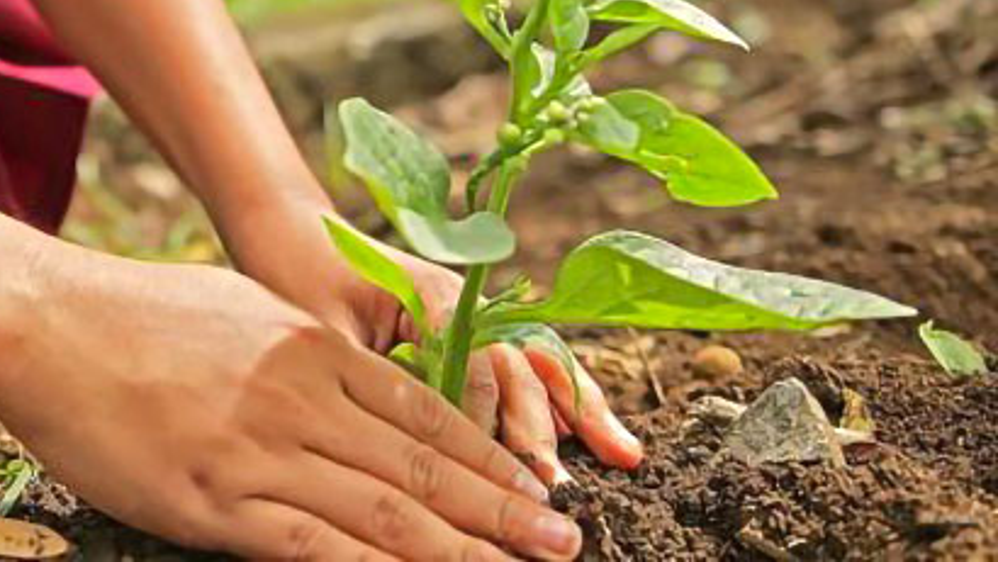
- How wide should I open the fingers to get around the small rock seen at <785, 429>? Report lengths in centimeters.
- Best guess: 3.4 centimetres.
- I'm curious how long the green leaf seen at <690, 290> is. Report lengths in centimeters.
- around 12.8 centimetres
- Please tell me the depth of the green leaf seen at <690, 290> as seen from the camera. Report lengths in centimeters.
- Roughly 106.8 centimetres from the viewpoint.
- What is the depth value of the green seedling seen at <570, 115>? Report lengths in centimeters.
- It's about 107.6 centimetres away.
